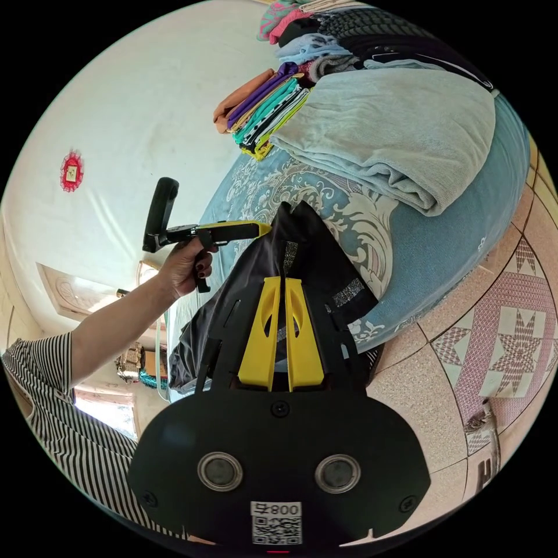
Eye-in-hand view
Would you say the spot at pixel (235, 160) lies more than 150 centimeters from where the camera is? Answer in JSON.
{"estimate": false}

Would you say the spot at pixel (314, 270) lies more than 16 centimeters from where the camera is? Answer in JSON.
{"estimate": true}

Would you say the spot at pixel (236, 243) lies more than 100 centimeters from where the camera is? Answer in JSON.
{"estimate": false}

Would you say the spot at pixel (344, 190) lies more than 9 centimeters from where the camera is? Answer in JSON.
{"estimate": true}

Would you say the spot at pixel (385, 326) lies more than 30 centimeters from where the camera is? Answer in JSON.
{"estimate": false}

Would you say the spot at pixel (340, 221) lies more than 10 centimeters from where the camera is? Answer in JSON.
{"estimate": true}

